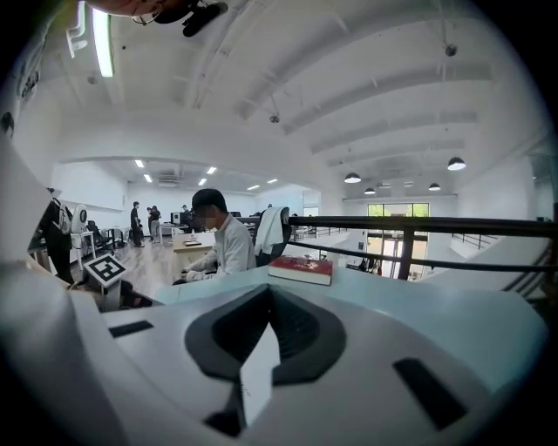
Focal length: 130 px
The photo places the spot at pixel (200, 112) at a depth of 2.27 metres.
In this photo, of the spot at pixel (302, 170) and the spot at pixel (271, 200), the one closer to the camera is the spot at pixel (302, 170).
The depth offset of the spot at pixel (370, 162) relative to the spot at pixel (343, 292) is 3.87 metres.
The spot at pixel (234, 120) sits 2.70 metres from the camera.
The depth of the spot at pixel (329, 108) is 2.41 metres.
